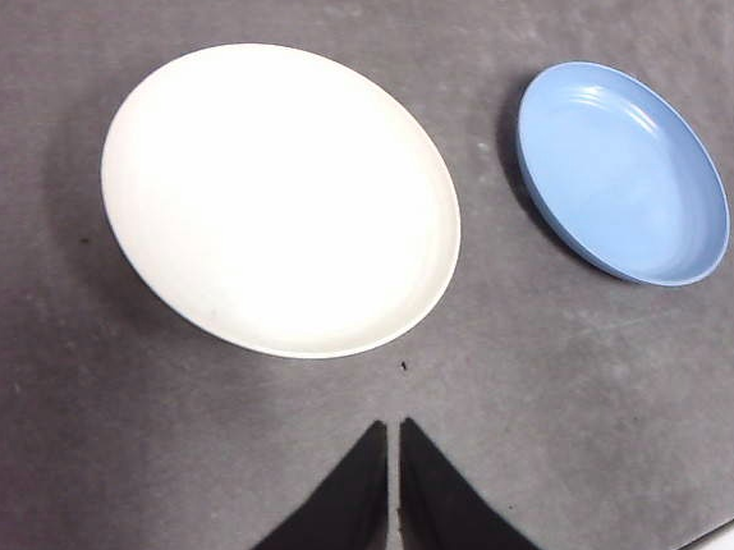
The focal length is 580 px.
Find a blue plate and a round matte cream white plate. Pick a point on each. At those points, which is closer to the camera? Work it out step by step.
Blue plate: at (622, 178), depth ~ 47.8 cm
Round matte cream white plate: at (280, 200), depth ~ 34.7 cm
Comparison: 34.7 < 47.8
Answer: round matte cream white plate
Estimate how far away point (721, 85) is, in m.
0.606
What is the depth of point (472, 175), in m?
0.420
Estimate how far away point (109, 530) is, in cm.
25.3
